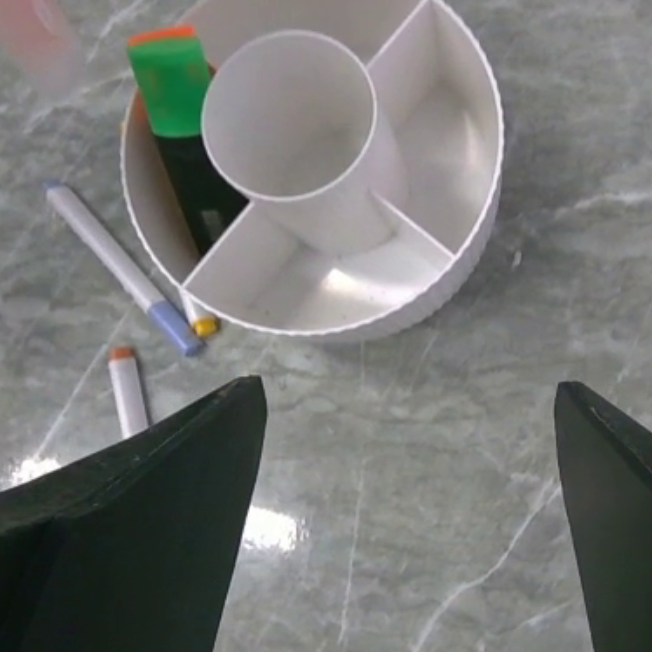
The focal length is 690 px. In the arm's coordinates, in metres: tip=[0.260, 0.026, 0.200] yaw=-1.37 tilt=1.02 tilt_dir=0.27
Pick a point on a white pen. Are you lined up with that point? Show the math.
White pen: at (65, 201)
Where the gripper would land if it went straight down: (463, 401)
Offset right in the picture: about -0.209 m
Offset up in the picture: about 0.103 m
Picture right, in the arm's axes = (cos(yaw), sin(yaw)) = (cos(-1.37), sin(-1.37)) = (0.199, -0.980)
Picture up, in the arm's axes = (-sin(yaw), cos(yaw)) = (0.980, 0.199)
Move = offset right * picture right + offset up * picture up = -0.209 * (0.199, -0.980) + 0.103 * (0.980, 0.199) = (0.059, 0.225) m
Goal = tip + move = (0.260, 0.026) + (0.059, 0.225) = (0.319, 0.251) m
Length of the move = sqrt(0.059^2 + 0.225^2) = 0.233 m
Lined up (within 0.02 m)? 0.233 >= 0.02, so no
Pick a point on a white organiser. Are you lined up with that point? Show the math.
White organiser: at (349, 248)
Where the gripper would land if it went straight down: (463, 401)
Offset right in the picture: about -0.048 m
Offset up in the picture: about 0.068 m
Picture right, in the arm's axes = (cos(yaw), sin(yaw)) = (cos(-1.37), sin(-1.37)) = (0.199, -0.980)
Picture up, in the arm's axes = (-sin(yaw), cos(yaw)) = (0.980, 0.199)
Move = offset right * picture right + offset up * picture up = -0.048 * (0.199, -0.980) + 0.068 * (0.980, 0.199) = (0.057, 0.061) m
Goal = tip + move = (0.260, 0.026) + (0.057, 0.061) = (0.317, 0.087) m
Length of the move = sqrt(0.057^2 + 0.061^2) = 0.083 m
Lined up (within 0.02 m)? 0.083 >= 0.02, so no
